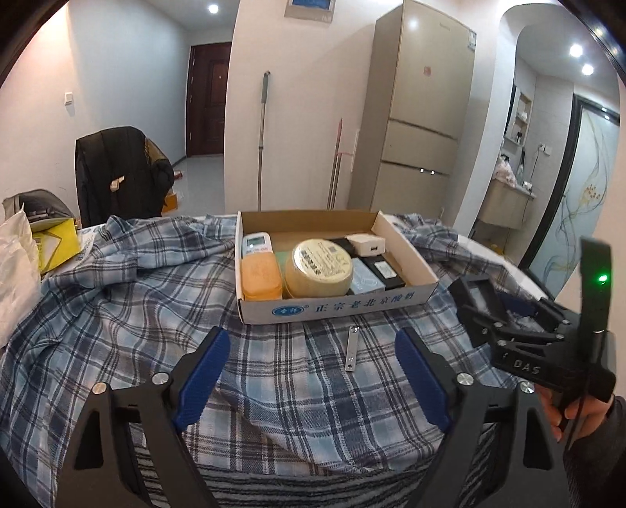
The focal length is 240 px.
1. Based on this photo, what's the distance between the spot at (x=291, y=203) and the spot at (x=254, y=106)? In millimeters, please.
776 mm
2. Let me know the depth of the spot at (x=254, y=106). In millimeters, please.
1312 mm
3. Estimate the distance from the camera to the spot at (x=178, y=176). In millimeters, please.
2675 mm
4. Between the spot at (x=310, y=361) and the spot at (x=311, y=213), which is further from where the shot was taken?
The spot at (x=311, y=213)
